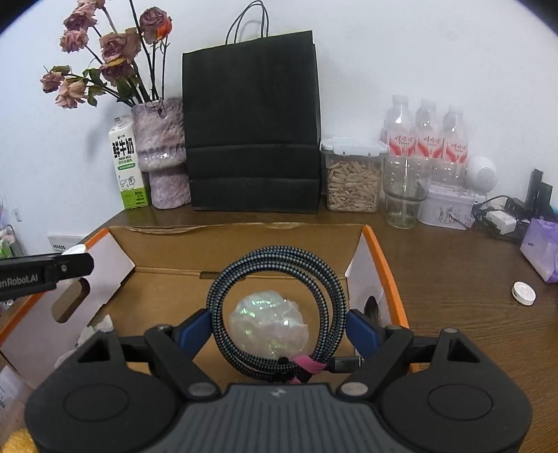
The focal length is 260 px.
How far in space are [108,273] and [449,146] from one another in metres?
0.63

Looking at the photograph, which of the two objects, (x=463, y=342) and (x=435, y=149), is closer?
(x=463, y=342)

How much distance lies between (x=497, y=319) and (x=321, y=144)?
38.8 cm

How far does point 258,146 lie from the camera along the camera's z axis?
43.9cm

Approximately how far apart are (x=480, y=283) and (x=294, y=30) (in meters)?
0.57

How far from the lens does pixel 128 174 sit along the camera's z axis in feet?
1.76

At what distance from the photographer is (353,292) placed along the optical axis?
26.5cm

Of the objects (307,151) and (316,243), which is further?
(307,151)

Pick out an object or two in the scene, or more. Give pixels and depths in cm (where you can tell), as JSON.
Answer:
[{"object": "open cardboard box", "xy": [238, 247], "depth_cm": 29.7}, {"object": "coiled braided cable", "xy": [279, 307]}]

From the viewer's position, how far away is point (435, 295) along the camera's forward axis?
0.873 ft

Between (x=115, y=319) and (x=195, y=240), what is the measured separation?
0.14 metres

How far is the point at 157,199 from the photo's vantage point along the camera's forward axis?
0.54 metres

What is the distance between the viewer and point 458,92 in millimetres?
379

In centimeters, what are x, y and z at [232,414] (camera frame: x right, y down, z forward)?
(-1.0, 3.5, 4.7)

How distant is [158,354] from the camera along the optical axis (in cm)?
7.0

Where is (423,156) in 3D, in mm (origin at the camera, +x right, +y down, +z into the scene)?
(283, -188, 431)

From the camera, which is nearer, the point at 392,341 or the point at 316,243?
the point at 392,341

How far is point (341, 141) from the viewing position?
0.45 m
